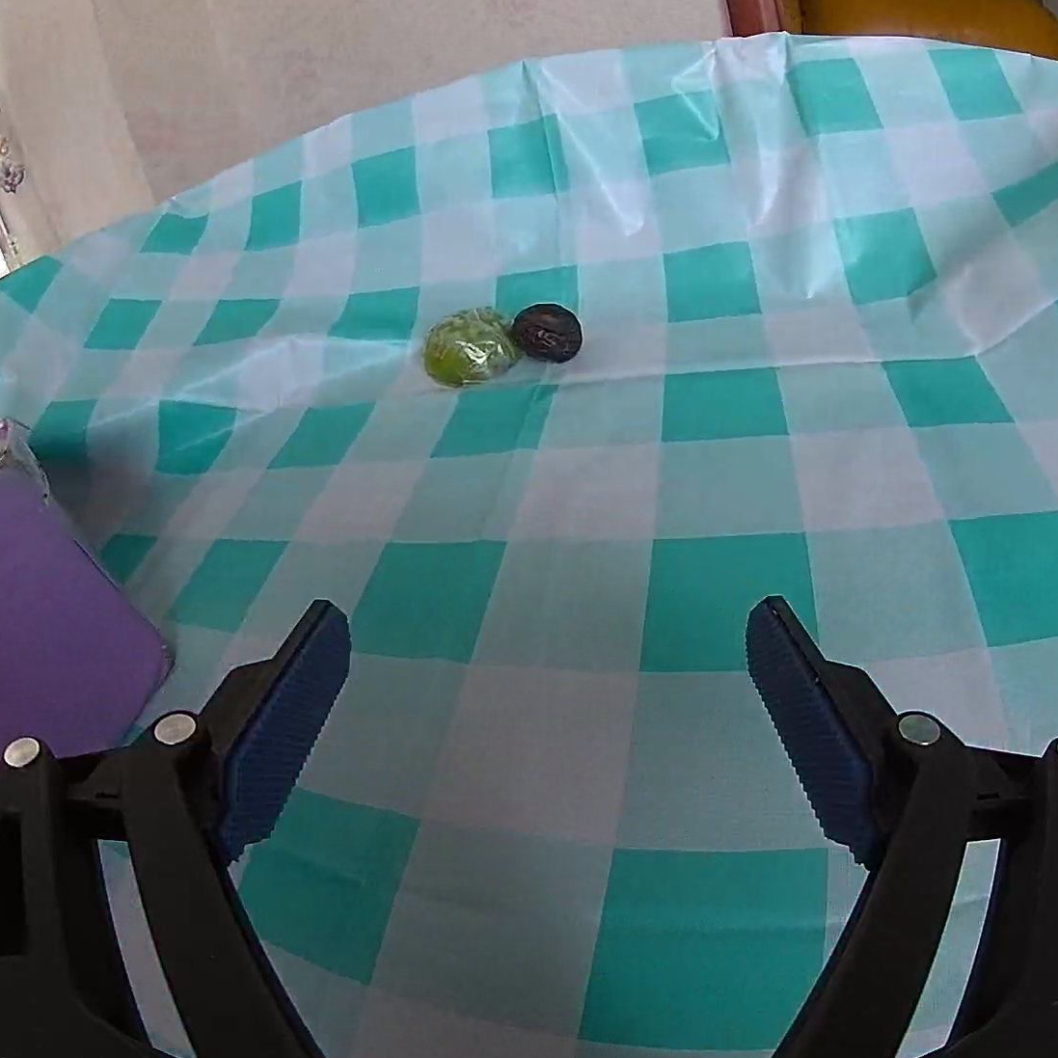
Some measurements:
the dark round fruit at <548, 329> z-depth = 0.32m
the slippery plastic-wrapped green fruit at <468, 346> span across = 0.05m
